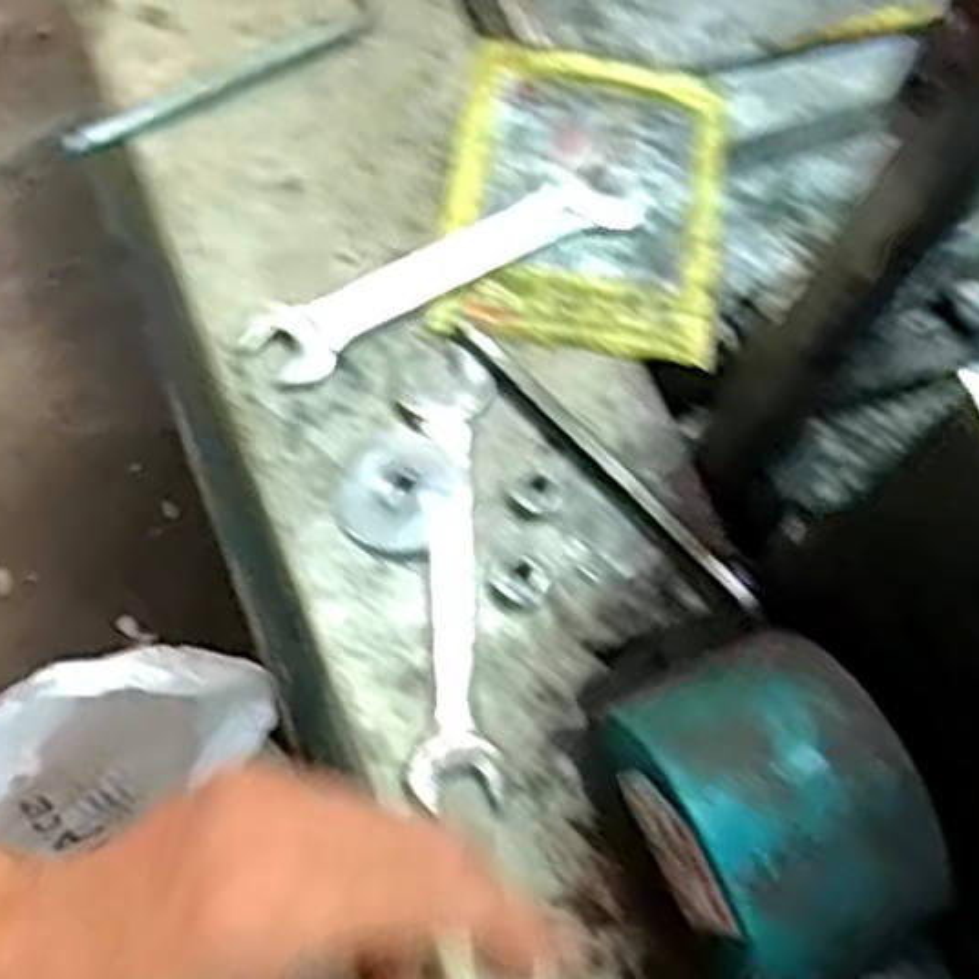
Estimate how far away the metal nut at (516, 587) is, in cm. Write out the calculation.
Edges: (488, 583), (551, 583)
Physical size parallel to the image plane: about 2.4 cm
Apparent size = 551 - 488 = 63 px
Focal length: about 1260 px
Distance = focal length * physical size / apparent size = 1260 * 2.4 / 63 = 48.0 cm
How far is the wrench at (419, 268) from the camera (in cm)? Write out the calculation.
Edges: (276, 376), (642, 197)
Physical size parallel to the image plane: about 16.6 cm
Apparent size = sqrt((642 - 276)^2 + (376 - 197)^2) = 407 px
Distance = focal length * physical size / apparent size = 1260 * 16.6 / 407 = 51.4 cm
